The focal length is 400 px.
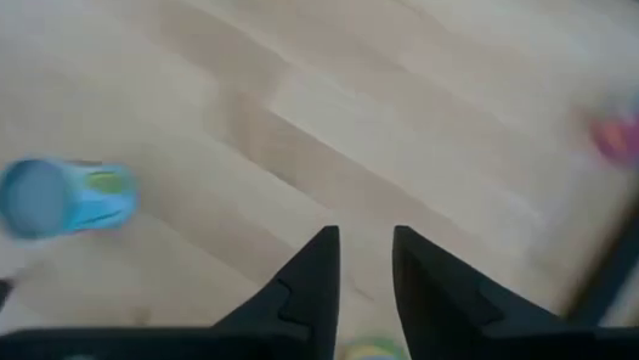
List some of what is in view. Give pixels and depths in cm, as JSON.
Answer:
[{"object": "blue-topped can", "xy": [62, 197], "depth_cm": 30.0}]

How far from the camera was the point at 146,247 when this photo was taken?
37.5 cm

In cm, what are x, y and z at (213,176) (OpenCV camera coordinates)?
(-9.7, -0.3, 36.7)

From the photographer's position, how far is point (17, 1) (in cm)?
39.5

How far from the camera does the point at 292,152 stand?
1.171 feet

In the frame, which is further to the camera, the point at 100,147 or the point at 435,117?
the point at 100,147

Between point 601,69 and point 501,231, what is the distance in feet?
0.531

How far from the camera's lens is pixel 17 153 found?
1.293ft

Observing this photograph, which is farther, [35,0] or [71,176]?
[35,0]

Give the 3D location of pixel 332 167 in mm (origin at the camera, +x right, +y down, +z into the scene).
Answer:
(12, -12, 352)

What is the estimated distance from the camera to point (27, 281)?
0.392 meters

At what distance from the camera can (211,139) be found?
367 millimetres

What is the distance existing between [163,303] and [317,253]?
0.339 m

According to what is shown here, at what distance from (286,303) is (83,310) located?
1.323ft

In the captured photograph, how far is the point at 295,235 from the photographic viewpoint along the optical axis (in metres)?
0.356

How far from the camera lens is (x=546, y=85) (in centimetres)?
32.8

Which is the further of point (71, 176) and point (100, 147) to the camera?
point (100, 147)

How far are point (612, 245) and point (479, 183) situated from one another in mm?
121
